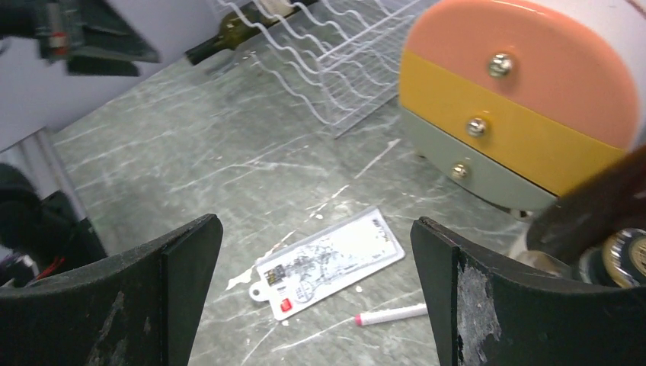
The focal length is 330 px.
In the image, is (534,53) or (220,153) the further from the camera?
(220,153)

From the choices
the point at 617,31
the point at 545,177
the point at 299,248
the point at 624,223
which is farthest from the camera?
the point at 299,248

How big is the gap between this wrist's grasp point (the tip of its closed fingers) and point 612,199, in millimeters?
198

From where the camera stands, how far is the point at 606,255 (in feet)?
0.400

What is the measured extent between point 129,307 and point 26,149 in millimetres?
752

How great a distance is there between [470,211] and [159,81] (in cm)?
64.0

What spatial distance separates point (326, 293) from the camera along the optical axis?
0.395 metres

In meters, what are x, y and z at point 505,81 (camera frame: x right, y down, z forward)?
(0.155, -0.087, 0.288)

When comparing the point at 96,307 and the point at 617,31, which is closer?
the point at 96,307

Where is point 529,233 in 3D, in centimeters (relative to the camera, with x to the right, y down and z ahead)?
(18.1, 4.7, 29.5)

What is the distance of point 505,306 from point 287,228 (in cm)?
39.5

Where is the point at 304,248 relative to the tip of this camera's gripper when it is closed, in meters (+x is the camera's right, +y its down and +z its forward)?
(-0.026, 0.069, 0.280)

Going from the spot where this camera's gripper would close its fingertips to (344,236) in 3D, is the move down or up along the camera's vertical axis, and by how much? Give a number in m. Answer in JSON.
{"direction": "down", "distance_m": 0.053}

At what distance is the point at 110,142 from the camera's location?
0.601 meters

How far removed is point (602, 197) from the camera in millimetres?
218

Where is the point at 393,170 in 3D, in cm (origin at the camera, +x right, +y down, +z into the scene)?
(9.4, -1.6, 48.2)

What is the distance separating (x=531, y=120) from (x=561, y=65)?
5.6 centimetres

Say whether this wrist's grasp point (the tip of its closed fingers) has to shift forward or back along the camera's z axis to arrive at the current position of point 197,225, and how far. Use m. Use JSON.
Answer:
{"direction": "back", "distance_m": 0.024}

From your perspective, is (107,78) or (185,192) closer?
(185,192)

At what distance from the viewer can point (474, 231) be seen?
41.5 centimetres

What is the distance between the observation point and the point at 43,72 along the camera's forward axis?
59.5 centimetres

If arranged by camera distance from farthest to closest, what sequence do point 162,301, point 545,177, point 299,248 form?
point 299,248 → point 545,177 → point 162,301

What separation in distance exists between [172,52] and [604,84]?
0.761 m

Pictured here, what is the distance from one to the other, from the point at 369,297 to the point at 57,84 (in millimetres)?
689

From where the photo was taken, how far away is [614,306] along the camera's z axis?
4.5 cm

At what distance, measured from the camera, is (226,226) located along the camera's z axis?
1.535 feet

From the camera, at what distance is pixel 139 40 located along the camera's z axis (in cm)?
35.0
